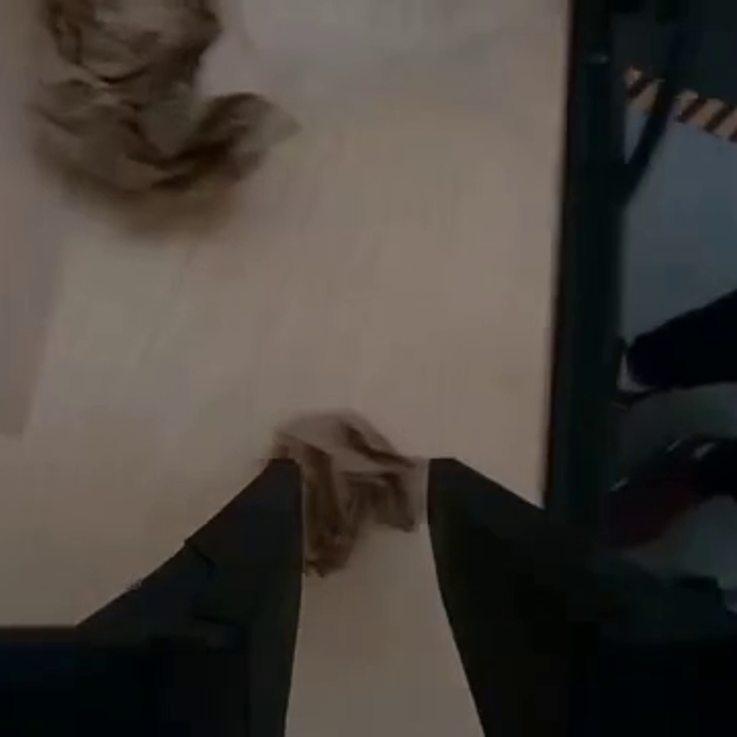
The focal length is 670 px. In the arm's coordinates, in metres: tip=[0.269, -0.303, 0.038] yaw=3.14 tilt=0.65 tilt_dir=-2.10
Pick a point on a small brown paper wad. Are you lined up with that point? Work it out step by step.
Small brown paper wad: pixel (349, 475)
Spot straight below the gripper: (314, 493)
Error right in the picture ≈ 0.008 m
Error up in the picture ≈ 0.003 m
Picture right, in the arm's axes = (cos(yaw), sin(yaw)) = (cos(3.14), sin(3.14)) = (-1.000, 0.002)
Picture up, in the arm's axes = (-sin(yaw), cos(yaw)) = (-0.002, -1.000)
Move = error right × picture right + error up × picture up = 0.008 × (-1.000, 0.002) + 0.003 × (-0.002, -1.000) = (-0.008, -0.003) m
Target = tip + move = (0.269, -0.303) + (-0.008, -0.003) = (0.261, -0.306) m
Distance to move = √((-0.008)² + (-0.003)²) = 0.009 m
Lined up (within 0.02 m)? 0.009 < 0.02, so yes
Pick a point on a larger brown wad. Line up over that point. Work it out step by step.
Larger brown wad: pixel (142, 103)
Spot straight below the gripper: (314, 493)
Error right in the picture ≈ -0.038 m
Error up in the picture ≈ 0.075 m
Picture right, in the arm's axes = (cos(yaw), sin(yaw)) = (cos(3.14), sin(3.14)) = (-1.000, 0.002)
Picture up, in the arm's axes = (-sin(yaw), cos(yaw)) = (-0.002, -1.000)
Move = error right × picture right + error up × picture up = -0.038 × (-1.000, 0.002) + 0.075 × (-0.002, -1.000) = (0.038, -0.075) m
Target = tip + move = (0.269, -0.303) + (0.038, -0.075) = (0.307, -0.378) m
Distance to move = √(0.038² + (-0.075)²) = 0.084 m
Already lined up (within 0.02 m)? 0.084 ≥ 0.02, so no
